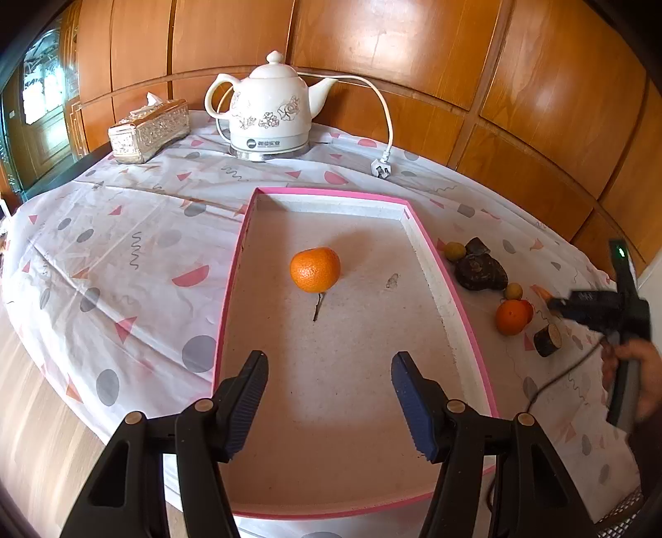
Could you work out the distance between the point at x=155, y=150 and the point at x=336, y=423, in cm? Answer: 57.8 centimeters.
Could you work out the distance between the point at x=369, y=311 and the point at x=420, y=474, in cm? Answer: 14.1 centimeters.
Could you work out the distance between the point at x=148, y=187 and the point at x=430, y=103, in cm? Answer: 52.2 centimeters.
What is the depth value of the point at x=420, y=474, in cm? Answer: 13.3 centimeters.
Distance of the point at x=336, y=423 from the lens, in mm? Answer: 153 millimeters.
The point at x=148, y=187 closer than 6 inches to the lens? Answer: Nope.
